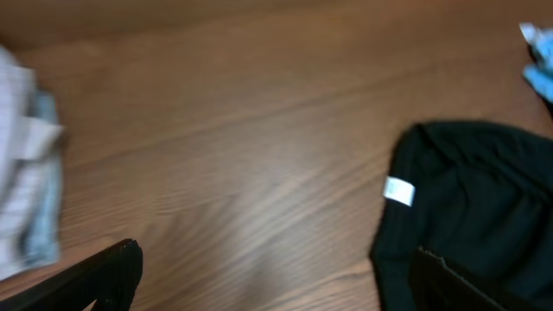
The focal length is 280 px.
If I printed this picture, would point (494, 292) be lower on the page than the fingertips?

Yes.

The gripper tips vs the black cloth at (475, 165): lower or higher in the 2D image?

The gripper tips are lower in the 2D image.

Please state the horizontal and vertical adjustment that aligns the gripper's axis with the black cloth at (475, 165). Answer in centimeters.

You'd move 26.9cm right and 10.5cm down.

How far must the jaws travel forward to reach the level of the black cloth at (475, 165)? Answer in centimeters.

It's 26.3cm.

